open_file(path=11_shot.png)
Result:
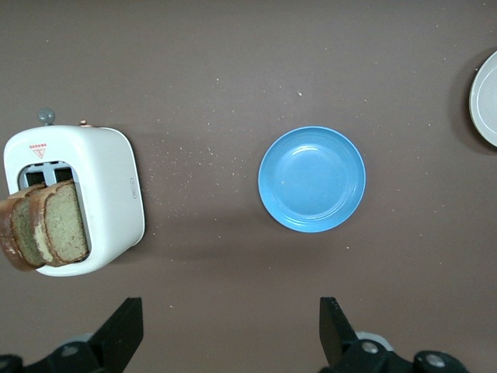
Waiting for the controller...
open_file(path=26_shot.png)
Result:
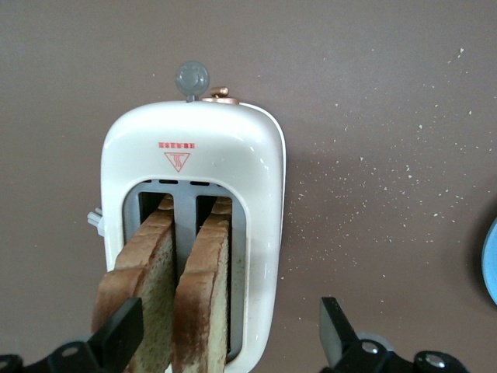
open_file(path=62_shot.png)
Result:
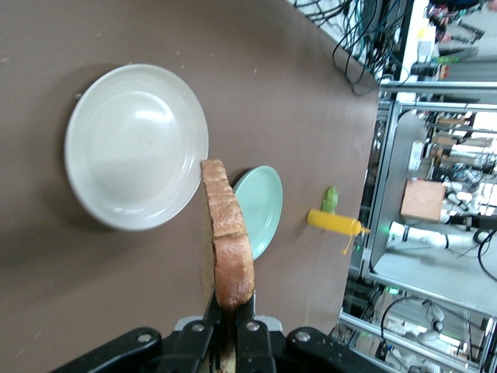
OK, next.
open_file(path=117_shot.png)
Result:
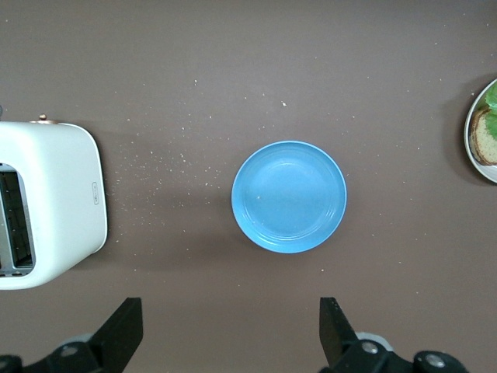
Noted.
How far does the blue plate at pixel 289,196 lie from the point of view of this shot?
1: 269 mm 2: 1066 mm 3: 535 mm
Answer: 3
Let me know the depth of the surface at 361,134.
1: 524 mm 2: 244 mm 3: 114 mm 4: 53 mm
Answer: 1
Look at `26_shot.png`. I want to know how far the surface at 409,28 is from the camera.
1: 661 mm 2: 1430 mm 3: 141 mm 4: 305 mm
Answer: 4
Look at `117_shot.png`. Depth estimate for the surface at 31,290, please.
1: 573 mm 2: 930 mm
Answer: 1
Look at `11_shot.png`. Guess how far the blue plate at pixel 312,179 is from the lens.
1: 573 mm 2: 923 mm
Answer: 1
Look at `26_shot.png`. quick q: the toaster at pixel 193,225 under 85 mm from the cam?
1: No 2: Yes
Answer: 1
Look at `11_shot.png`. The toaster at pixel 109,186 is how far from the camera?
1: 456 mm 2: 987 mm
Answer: 1
